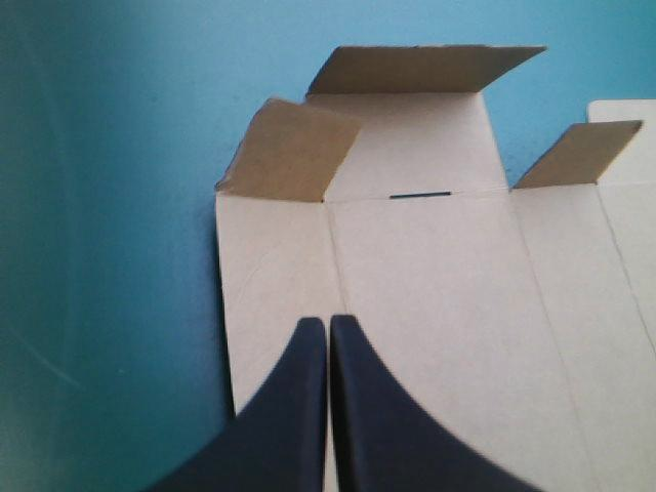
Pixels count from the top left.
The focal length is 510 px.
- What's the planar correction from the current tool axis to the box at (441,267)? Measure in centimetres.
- right 10 centimetres, down 12 centimetres
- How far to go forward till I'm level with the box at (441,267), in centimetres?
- about 29 centimetres
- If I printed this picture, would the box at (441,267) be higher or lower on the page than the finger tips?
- higher
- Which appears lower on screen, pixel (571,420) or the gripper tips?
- pixel (571,420)
